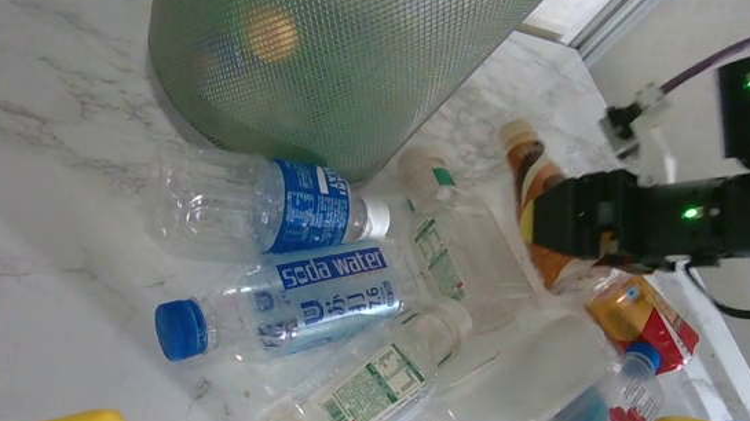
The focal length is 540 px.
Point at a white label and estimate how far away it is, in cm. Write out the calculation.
Position in the image: (388, 380)
Endpoints: (353, 373), (385, 415)
Size in the image = sqrt((385 - 353)^2 + (415 - 373)^2) = 53 px
Physical size: about 2.9 cm
Distance = focal length * physical size / size in the image = 540 * 2.9 / 53 = 29.5 cm
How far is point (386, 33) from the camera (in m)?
0.292
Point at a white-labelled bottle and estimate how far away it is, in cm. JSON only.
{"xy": [343, 414], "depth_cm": 28.6}
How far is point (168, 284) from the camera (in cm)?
33.4
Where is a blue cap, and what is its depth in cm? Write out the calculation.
Position in the image: (180, 324)
Endpoints: (175, 302), (187, 357)
Size in the image = sqrt((187 - 175)^2 + (357 - 302)^2) = 56 px
Physical size: about 3.0 cm
Distance = focal length * physical size / size in the image = 540 * 3.0 / 56 = 28.9 cm
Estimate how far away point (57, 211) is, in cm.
31.9
